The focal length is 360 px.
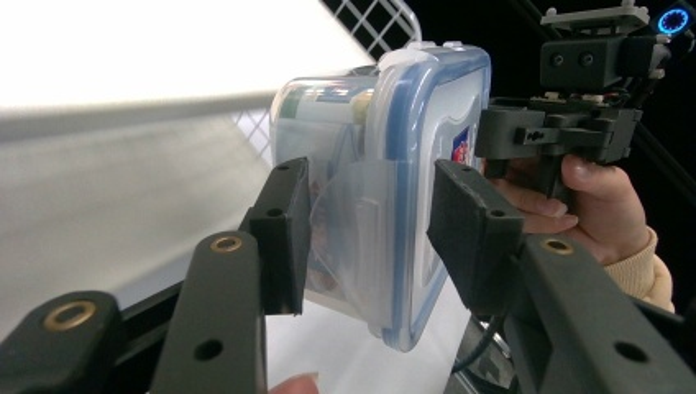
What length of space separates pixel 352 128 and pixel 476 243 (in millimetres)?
53

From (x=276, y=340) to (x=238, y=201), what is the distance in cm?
14.9

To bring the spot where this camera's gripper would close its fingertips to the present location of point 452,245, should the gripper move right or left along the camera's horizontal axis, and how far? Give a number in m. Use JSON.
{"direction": "right", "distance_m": 0.023}

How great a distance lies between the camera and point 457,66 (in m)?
0.132

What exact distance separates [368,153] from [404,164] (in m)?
0.012

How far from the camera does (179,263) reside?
30.6 cm

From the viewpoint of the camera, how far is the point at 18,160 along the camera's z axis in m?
0.274

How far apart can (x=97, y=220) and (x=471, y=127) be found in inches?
11.31

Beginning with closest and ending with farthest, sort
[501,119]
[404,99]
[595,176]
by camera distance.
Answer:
[404,99] < [501,119] < [595,176]

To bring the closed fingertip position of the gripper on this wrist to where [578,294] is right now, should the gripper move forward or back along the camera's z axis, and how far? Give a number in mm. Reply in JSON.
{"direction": "back", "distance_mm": 47}

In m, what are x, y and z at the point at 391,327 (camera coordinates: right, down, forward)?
(0.016, 0.050, 0.136)

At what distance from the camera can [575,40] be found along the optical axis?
222 millimetres

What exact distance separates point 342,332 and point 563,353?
35.6 centimetres

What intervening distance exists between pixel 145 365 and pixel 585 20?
0.927ft

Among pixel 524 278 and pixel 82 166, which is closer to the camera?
pixel 524 278

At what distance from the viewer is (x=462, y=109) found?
0.150 m

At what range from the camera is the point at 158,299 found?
7.1cm

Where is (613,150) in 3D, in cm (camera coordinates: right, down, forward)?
(14.0, -2.5, 18.7)

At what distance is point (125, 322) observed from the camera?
0.210 feet

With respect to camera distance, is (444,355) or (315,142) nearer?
(315,142)

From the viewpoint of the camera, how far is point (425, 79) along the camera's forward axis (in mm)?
103

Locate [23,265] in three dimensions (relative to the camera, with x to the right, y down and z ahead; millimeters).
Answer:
(-216, 45, 235)

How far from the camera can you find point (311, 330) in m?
0.363

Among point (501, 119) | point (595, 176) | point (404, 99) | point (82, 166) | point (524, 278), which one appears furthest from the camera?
point (82, 166)

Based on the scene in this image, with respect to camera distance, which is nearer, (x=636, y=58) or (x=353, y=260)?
(x=353, y=260)

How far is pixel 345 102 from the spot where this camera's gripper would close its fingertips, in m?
0.028

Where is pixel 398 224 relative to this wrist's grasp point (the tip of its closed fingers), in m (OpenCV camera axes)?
(0.011, 0.013, 0.002)
